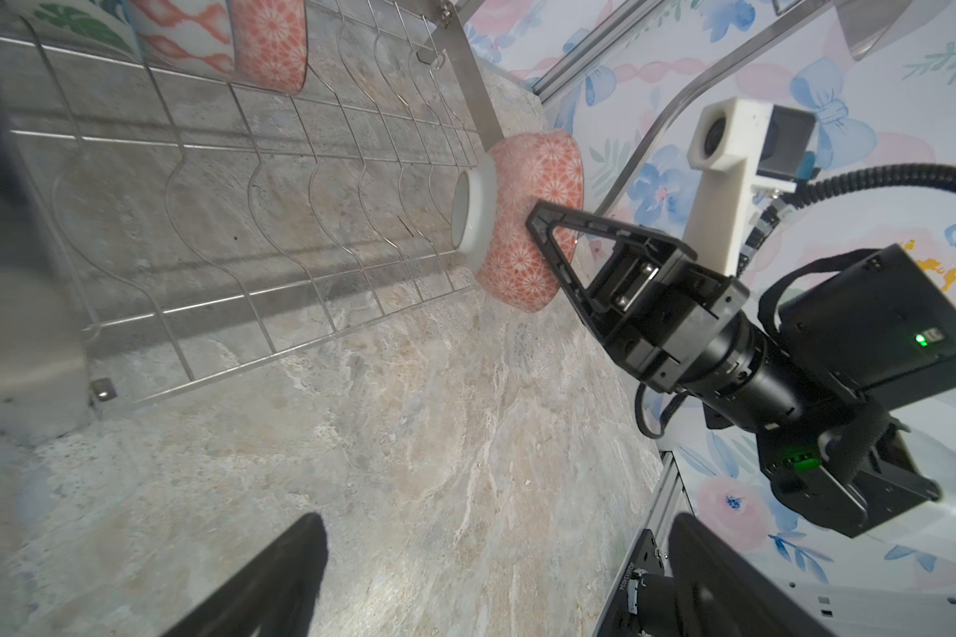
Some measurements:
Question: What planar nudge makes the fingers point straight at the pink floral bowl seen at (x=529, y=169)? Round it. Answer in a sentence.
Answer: The alignment correction needed for the pink floral bowl seen at (x=529, y=169) in the end effector's frame is 0.02 metres to the right and 0.07 metres up.

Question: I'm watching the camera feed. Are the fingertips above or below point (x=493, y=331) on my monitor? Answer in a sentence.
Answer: In the frame, the fingertips are below point (x=493, y=331).

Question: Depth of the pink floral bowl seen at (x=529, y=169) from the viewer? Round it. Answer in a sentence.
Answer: The pink floral bowl seen at (x=529, y=169) appears at a camera distance of 0.20 metres.

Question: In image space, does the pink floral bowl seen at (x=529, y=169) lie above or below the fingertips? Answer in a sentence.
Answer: In the 2D image, the pink floral bowl seen at (x=529, y=169) is above the fingertips.

